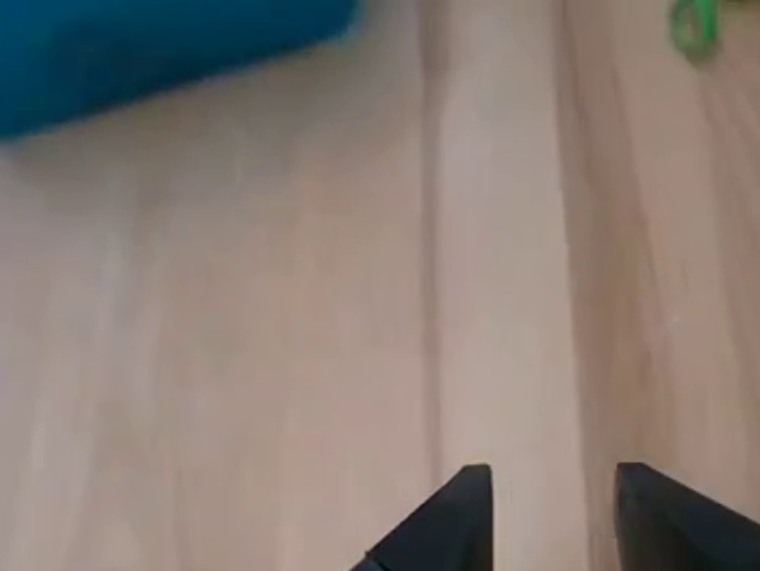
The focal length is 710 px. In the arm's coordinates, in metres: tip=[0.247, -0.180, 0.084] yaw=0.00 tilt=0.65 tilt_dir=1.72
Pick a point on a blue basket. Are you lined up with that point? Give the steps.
Blue basket: at (7, 57)
Spot straight below the gripper: (560, 544)
Error right in the image: about -0.178 m
Error up in the image: about 0.160 m
Image right, in the arm's axes = (cos(yaw), sin(yaw)) = (cos(0.00), sin(0.00)) = (1.000, 0.000)
Image up, in the arm's axes = (-sin(yaw), cos(yaw)) = (0.000, 1.000)
Move = error right * image right + error up * image up = -0.178 * (1.000, 0.000) + 0.160 * (0.000, 1.000) = (-0.178, 0.160) m
New position = tip + move = (0.247, -0.180) + (-0.178, 0.160) = (0.069, -0.020) m
Length of the move = sqrt((-0.178)^2 + 0.160^2) = 0.239 m
Lined up (within 0.02 m)? 0.239 >= 0.02, so no
